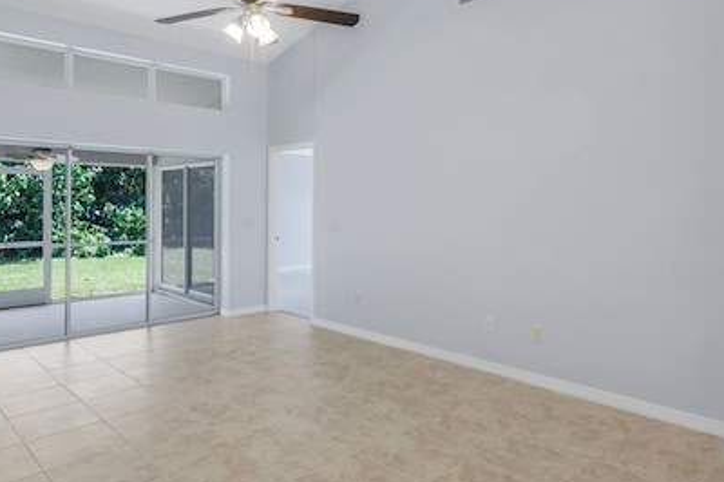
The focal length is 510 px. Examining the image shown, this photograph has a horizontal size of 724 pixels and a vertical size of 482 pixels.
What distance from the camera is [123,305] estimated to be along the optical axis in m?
7.18

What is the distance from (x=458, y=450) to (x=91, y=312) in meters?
5.49

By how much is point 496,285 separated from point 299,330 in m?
2.55

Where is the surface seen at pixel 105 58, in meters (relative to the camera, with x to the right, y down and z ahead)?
(-2.96, -2.10, 5.53)

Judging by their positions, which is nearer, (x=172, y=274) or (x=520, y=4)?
(x=520, y=4)

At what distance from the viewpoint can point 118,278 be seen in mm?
7044

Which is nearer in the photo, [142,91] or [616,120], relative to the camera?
[616,120]

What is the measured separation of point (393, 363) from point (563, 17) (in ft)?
11.2

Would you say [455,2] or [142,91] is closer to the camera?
[455,2]

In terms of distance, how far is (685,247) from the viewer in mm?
3734

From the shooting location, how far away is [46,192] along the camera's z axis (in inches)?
221

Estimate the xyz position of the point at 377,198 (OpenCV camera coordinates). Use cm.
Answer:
(16, -49, 572)

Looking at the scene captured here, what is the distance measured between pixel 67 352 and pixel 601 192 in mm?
5228

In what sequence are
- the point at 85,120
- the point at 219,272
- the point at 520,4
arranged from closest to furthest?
the point at 520,4 → the point at 85,120 → the point at 219,272

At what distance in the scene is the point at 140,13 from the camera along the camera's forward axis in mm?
5180

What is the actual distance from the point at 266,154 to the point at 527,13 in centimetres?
395

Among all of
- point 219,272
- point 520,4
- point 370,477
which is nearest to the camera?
point 370,477

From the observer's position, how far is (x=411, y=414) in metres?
3.83

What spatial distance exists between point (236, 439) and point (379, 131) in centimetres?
356

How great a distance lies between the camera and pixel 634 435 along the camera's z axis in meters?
3.61

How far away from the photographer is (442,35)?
4.98m

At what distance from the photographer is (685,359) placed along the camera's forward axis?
12.4 ft

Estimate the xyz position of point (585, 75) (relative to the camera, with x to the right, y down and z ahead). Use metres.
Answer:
(1.76, -1.33, 4.10)
